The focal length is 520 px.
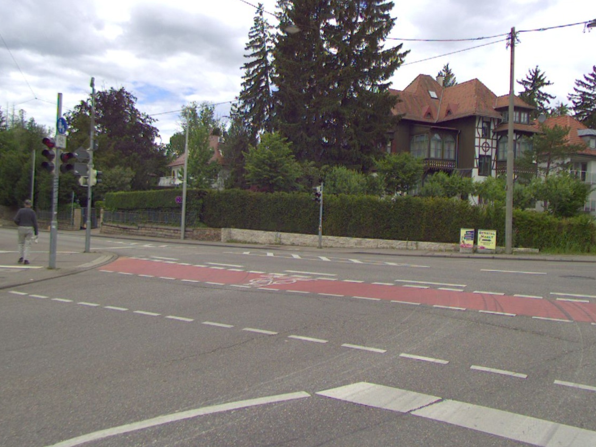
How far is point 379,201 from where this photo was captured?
2850 centimetres

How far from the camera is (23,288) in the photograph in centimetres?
963

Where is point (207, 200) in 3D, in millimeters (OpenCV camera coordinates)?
(-6030, -1495, 34249)

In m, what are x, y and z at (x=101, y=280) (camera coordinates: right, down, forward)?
(-4.04, 1.13, 10.60)

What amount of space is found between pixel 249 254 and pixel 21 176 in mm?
50158

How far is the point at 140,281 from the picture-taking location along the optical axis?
1058cm

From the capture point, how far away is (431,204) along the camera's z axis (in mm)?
27318

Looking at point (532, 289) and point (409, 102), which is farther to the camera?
point (409, 102)

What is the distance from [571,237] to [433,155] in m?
28.1

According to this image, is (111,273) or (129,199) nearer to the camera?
(111,273)

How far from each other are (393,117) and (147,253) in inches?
1240

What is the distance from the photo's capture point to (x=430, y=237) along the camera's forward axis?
27156 millimetres

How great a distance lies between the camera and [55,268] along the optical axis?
39.5ft

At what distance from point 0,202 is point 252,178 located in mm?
55392

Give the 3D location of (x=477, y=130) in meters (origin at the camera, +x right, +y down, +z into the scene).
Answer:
(17.32, -8.70, 51.72)

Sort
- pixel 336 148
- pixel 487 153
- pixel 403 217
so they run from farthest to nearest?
pixel 487 153
pixel 336 148
pixel 403 217

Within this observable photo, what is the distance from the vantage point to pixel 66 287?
9.75 meters

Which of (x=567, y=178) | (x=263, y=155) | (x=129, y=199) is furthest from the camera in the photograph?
(x=129, y=199)

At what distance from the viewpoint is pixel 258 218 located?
32.2m

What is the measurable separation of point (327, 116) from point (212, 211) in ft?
61.9

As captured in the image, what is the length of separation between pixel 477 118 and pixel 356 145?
15.7m

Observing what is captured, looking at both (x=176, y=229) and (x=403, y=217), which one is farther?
(x=176, y=229)

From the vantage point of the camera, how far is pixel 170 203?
36.0 meters
